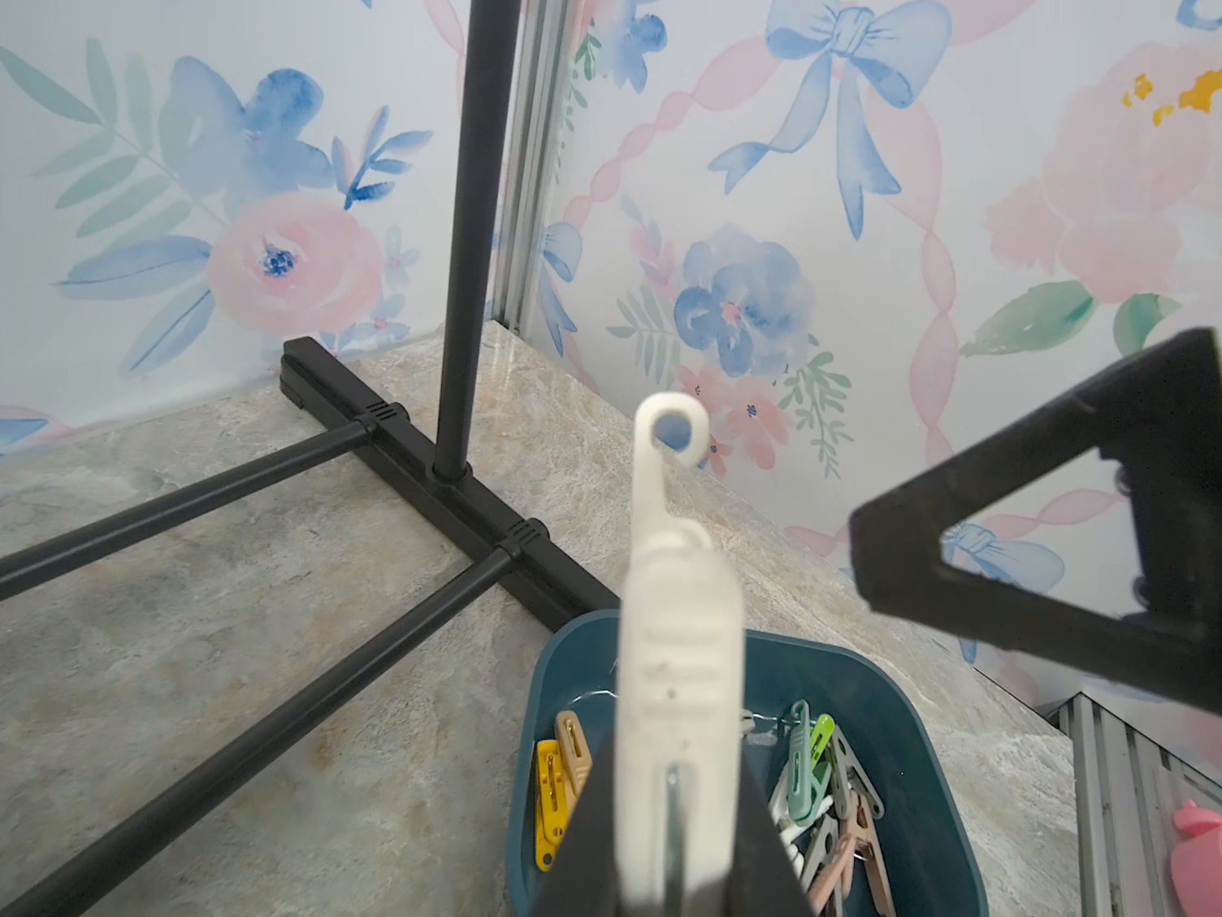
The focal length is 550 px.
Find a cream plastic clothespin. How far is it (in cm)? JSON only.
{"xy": [652, 803], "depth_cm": 6.6}
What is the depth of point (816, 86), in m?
0.449
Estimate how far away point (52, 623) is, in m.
0.295
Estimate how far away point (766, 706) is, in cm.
38.5
